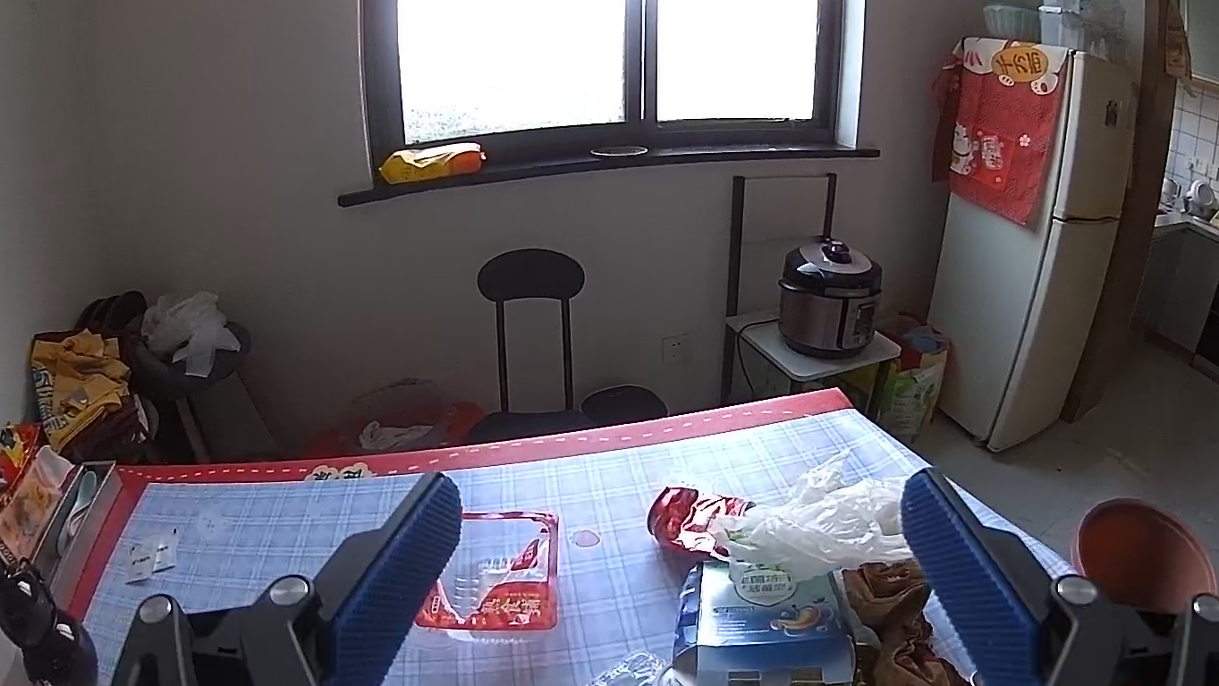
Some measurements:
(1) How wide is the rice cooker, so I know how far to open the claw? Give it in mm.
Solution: About 265 millimeters.
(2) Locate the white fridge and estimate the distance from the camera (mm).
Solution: x=1030, y=250, 1445 millimeters
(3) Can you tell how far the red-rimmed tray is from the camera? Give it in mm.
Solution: 433 millimeters from the camera.
